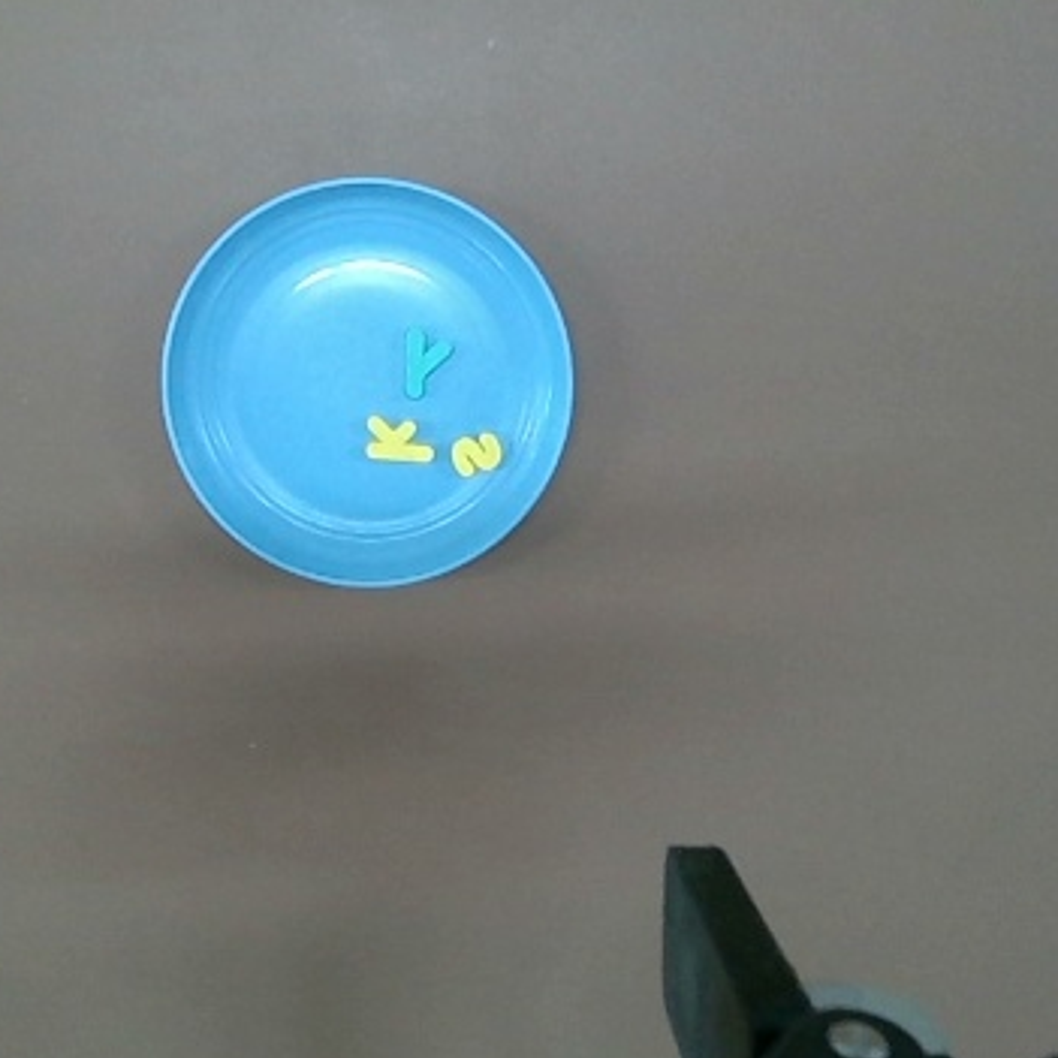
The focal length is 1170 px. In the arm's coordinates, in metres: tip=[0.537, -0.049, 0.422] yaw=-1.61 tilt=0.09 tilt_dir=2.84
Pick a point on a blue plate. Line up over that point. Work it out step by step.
Blue plate: pixel (302, 330)
Going straight down, the gripper lands at: (397, 408)
Offset right in the picture ≈ -0.046 m
Offset up in the picture ≈ 0.040 m
Picture right, in the arm's axes = (cos(yaw), sin(yaw)) = (cos(-1.61), sin(-1.61)) = (-0.039, -0.999)
Picture up, in the arm's axes = (-sin(yaw), cos(yaw)) = (0.999, -0.039)
Move = offset right * picture right + offset up * picture up = -0.046 * (-0.039, -0.999) + 0.040 * (0.999, -0.039) = (0.042, 0.044) m
Target = tip + move = (0.537, -0.049) + (0.042, 0.044) = (0.579, -0.005) m
Distance to move = sqrt(0.042^2 + 0.044^2) = 0.061 m
Lined up before the move (within 0.02 m)? 0.061 >= 0.02, so no
